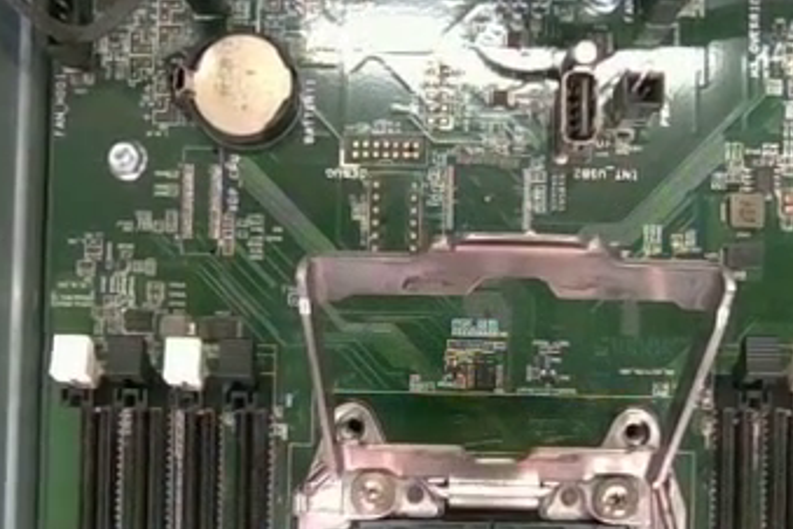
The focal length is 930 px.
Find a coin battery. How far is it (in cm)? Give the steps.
Location: (242, 87)
Edge pixels: (218, 35), (256, 148)
Apparent size = sqrt((256 - 218)^2 + (148 - 35)^2) = 119 px
True size: about 2.3 cm
Distance = focal length * true size / apparent size = 930 * 2.3 / 119 = 18.0 cm
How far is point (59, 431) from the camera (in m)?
0.182
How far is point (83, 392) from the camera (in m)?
0.172
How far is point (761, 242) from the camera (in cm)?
18.4
